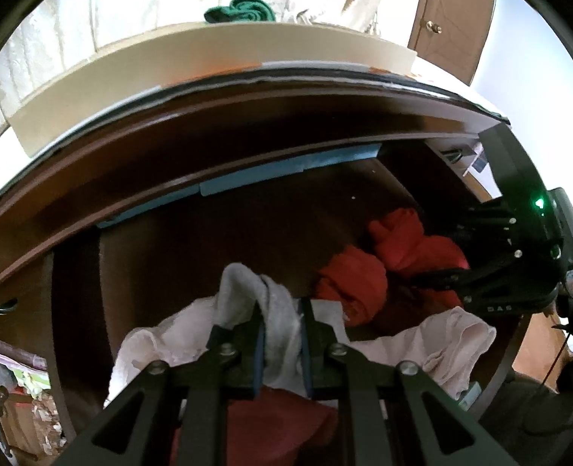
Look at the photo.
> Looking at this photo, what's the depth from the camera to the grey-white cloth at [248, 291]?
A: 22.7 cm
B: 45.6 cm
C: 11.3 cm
C
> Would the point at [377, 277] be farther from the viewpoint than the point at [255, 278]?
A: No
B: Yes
B
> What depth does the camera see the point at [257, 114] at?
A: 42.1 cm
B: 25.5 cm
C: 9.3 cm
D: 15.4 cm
C
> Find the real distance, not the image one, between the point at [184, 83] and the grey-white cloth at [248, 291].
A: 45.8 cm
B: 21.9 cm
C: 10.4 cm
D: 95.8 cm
C
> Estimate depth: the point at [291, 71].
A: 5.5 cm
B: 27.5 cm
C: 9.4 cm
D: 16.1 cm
C
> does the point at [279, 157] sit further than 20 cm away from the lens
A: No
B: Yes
A
